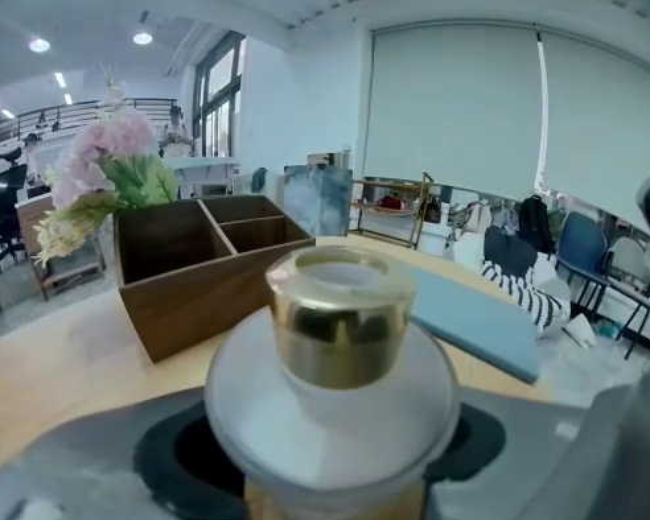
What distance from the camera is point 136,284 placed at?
103 mm

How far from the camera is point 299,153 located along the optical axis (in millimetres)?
2226

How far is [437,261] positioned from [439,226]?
146.6cm

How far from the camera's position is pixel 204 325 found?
0.149 m

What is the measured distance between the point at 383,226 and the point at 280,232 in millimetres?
1797

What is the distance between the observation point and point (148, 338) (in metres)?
0.113

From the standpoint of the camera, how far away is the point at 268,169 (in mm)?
2553

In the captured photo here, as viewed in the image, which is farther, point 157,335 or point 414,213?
point 414,213

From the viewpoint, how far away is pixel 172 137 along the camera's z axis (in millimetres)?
2173

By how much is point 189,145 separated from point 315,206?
2336 mm

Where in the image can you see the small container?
[337,333]

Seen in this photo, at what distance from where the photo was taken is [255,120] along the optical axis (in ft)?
8.152

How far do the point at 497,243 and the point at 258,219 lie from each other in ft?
5.403

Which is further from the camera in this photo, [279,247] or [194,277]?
[279,247]

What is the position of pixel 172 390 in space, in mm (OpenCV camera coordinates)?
(-107, 89, 101)

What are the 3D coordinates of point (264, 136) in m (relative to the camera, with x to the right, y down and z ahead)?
(-0.801, -1.694, 2.455)

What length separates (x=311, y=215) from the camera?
70.01 inches

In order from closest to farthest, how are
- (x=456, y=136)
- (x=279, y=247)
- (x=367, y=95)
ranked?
(x=279, y=247) → (x=456, y=136) → (x=367, y=95)
